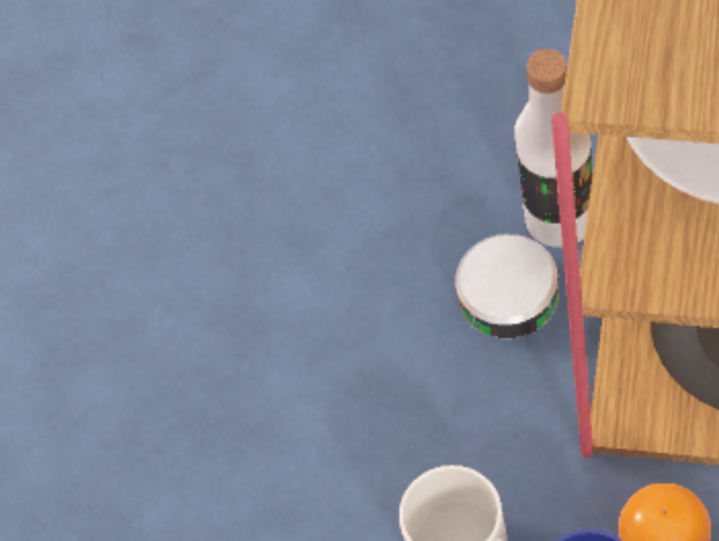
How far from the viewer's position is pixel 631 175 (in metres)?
1.49

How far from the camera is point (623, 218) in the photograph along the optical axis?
147.4 cm

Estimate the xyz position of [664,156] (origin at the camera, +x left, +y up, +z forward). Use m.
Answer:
(-0.218, 0.081, 1.475)

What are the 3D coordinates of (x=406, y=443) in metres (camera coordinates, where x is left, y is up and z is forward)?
(-0.038, -0.141, 1.691)

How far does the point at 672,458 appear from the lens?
1649mm

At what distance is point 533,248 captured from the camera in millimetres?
1722

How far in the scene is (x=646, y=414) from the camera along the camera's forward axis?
1661 mm

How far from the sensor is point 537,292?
1.70 m

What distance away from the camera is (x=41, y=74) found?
1.92 meters

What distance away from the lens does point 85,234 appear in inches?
71.93

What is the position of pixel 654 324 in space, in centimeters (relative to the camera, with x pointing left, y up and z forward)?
(-24.0, -4.4, 167.9)

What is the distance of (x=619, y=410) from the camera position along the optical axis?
166.6cm
